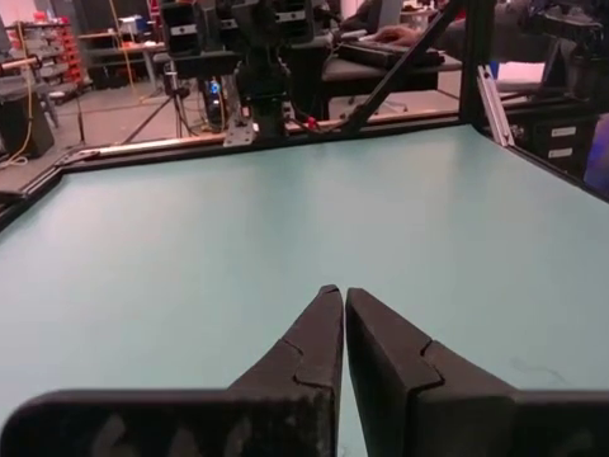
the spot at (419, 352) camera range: 3 inches
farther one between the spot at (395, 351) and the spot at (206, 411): the spot at (395, 351)
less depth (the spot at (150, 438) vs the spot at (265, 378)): the spot at (150, 438)
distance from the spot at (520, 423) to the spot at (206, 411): 1 inch
